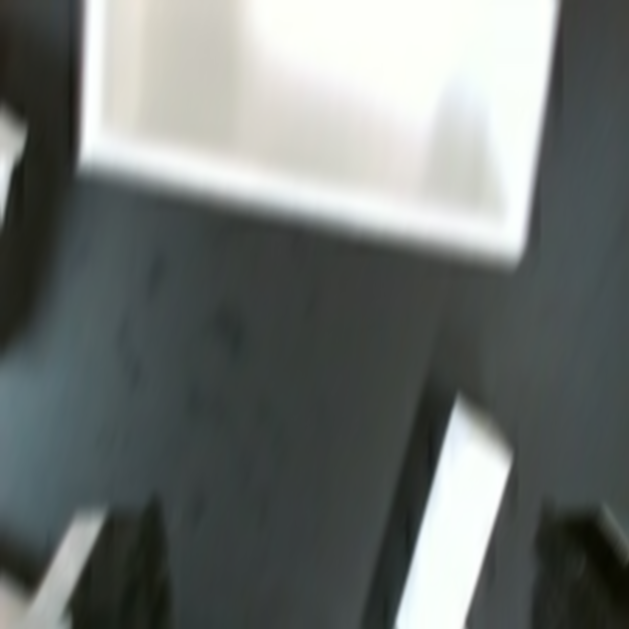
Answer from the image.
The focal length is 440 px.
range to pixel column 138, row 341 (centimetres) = 24.2
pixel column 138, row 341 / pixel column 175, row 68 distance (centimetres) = 8.4
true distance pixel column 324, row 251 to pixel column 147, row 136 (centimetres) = 9.7
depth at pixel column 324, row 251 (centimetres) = 23.8
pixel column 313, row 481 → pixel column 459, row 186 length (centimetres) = 12.1
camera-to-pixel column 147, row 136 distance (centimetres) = 23.0
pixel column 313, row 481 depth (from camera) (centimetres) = 25.3
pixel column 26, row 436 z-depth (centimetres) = 24.7
